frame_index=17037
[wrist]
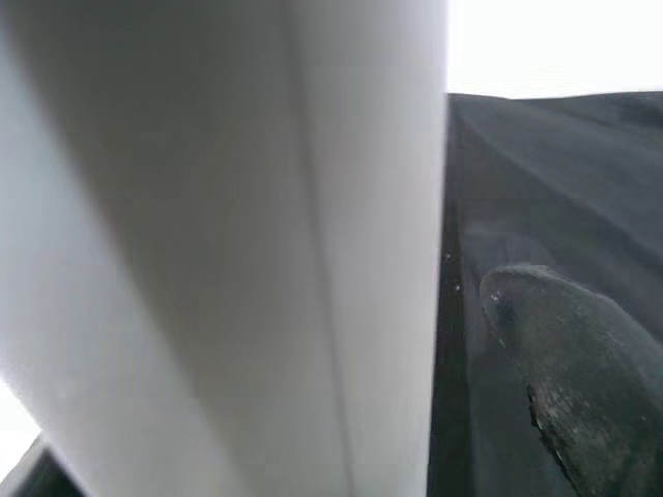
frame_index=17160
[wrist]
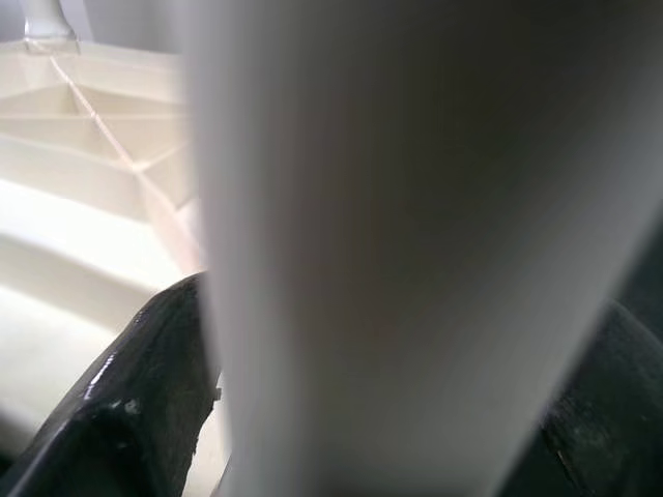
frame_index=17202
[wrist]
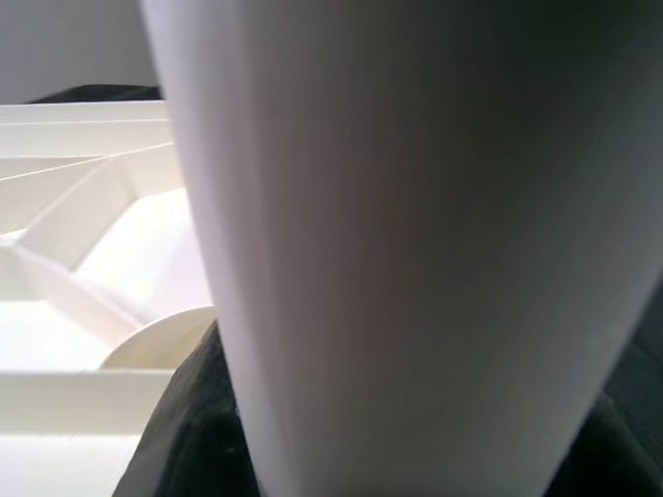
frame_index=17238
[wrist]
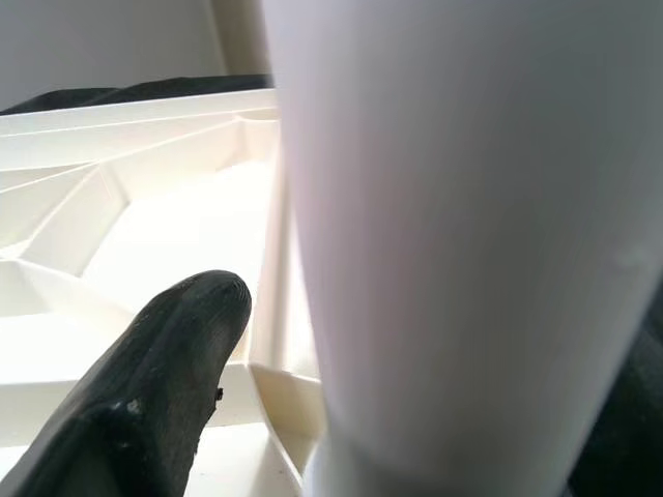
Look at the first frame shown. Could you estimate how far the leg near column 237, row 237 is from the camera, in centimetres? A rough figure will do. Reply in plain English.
4 centimeters.
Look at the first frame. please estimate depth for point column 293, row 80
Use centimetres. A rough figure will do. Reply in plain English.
Around 8 centimeters.
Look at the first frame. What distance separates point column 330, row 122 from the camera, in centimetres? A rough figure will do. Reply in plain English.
It's about 6 centimeters away.
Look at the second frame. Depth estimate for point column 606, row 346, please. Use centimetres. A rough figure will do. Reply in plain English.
The camera is 6 centimeters from point column 606, row 346.
